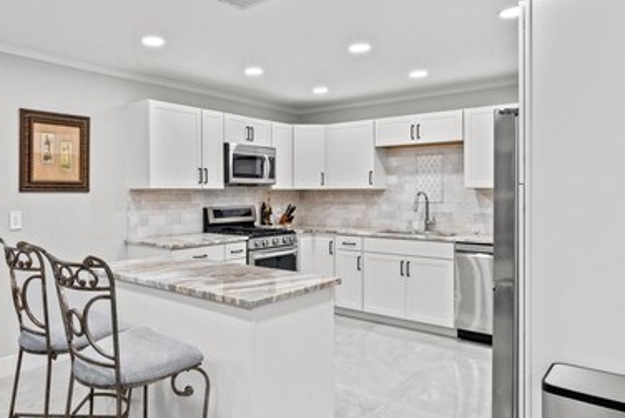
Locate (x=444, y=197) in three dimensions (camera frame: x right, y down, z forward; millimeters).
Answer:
(1338, -133, 5399)

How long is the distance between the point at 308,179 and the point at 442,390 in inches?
116

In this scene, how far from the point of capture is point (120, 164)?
4.14 metres

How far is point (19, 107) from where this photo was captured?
3366 mm

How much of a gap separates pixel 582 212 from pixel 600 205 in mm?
61

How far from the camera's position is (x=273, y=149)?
552 cm

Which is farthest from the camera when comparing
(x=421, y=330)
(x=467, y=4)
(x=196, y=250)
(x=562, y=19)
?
(x=421, y=330)

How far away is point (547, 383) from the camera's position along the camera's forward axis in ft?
6.10

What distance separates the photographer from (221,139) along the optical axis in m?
4.84

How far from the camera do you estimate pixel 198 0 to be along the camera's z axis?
2.63 metres

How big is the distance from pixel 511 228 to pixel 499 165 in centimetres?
34

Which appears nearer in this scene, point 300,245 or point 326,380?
point 326,380

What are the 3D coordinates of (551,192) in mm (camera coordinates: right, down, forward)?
(901, -70, 2058)

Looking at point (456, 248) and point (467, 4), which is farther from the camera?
point (456, 248)

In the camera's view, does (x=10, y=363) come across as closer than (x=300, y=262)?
Yes

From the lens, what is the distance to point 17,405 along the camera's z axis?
2.86 meters

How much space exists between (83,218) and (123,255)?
525mm

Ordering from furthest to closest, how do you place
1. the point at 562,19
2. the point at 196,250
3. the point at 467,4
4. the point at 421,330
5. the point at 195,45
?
the point at 421,330 > the point at 196,250 > the point at 195,45 > the point at 467,4 > the point at 562,19

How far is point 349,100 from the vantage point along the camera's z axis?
5.78m

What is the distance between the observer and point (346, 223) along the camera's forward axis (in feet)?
19.9

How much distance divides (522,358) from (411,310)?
2727 mm

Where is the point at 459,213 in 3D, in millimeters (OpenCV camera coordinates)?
(1467, 39, 5339)

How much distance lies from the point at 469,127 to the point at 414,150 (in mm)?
754
